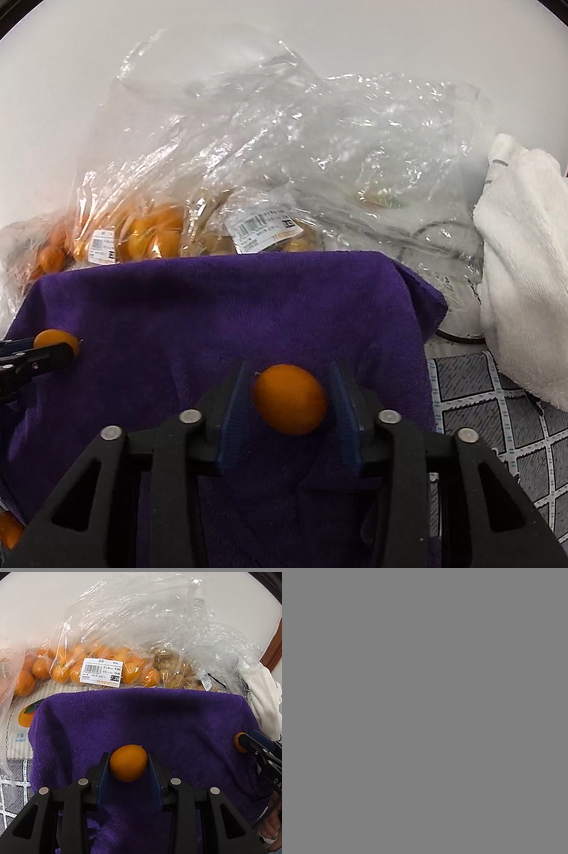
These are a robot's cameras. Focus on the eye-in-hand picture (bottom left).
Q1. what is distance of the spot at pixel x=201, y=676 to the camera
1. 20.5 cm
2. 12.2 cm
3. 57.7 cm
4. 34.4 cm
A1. 1

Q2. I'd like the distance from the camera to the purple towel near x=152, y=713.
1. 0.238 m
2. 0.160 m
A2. 2

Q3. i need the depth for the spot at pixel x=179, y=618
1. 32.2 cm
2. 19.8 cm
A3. 2

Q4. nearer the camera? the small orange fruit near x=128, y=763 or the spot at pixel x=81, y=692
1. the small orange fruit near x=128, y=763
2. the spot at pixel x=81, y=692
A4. 1

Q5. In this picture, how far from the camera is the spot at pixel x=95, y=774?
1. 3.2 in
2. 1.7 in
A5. 1

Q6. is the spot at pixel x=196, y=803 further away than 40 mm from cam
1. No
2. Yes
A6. 2

